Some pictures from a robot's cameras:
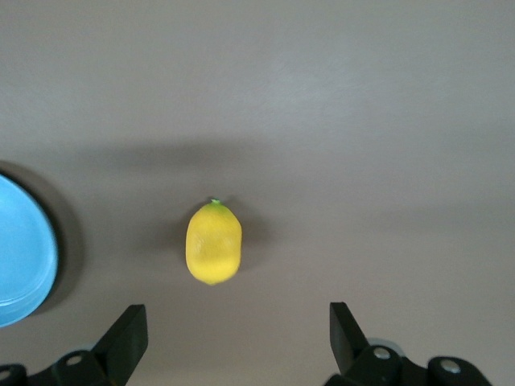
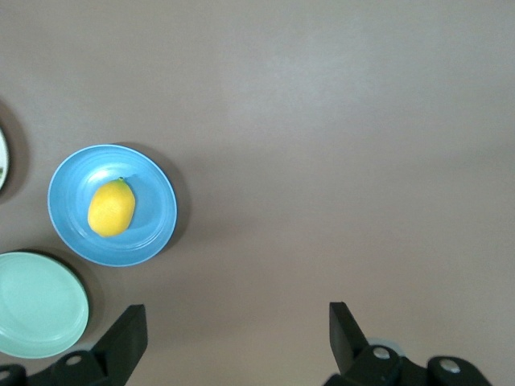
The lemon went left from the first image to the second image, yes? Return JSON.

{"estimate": "yes"}

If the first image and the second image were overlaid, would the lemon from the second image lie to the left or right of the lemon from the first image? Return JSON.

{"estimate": "left"}

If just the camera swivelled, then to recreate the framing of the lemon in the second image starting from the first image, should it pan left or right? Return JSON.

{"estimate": "right"}

